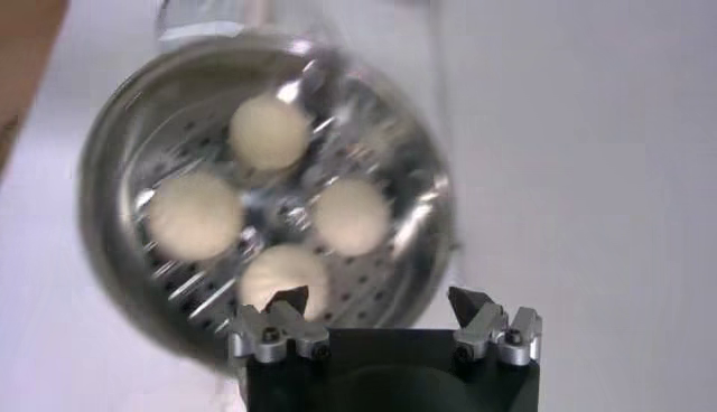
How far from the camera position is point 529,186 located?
0.675 metres

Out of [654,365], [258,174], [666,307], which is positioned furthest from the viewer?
[666,307]

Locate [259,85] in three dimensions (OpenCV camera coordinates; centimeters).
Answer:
(-11.1, -13.1, 39.3)

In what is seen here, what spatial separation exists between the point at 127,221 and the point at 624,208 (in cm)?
83.8

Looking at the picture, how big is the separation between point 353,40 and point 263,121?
16.19 inches

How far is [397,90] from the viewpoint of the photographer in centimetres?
67.0

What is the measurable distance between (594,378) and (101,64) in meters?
0.861

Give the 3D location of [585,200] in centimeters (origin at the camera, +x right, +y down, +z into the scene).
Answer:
(43.1, -1.3, 70.6)

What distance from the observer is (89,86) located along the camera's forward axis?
1.612 ft

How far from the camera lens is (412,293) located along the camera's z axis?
0.316 m

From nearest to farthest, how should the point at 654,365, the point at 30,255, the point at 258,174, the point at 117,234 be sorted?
the point at 117,234, the point at 258,174, the point at 30,255, the point at 654,365

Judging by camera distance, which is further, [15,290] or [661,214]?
[661,214]

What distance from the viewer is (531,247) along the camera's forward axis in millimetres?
626

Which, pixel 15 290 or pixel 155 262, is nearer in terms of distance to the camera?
pixel 155 262

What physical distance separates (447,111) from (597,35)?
50.9 centimetres

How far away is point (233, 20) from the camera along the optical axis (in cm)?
60.8

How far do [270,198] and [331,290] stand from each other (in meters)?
0.107

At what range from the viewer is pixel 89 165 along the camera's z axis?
0.848 feet

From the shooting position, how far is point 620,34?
2.933 ft

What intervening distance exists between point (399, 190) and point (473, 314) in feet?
0.723

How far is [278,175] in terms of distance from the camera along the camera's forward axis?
37.2 cm

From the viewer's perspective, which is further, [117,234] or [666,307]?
[666,307]

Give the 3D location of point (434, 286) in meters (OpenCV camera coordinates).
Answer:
(0.059, 0.064, 0.302)
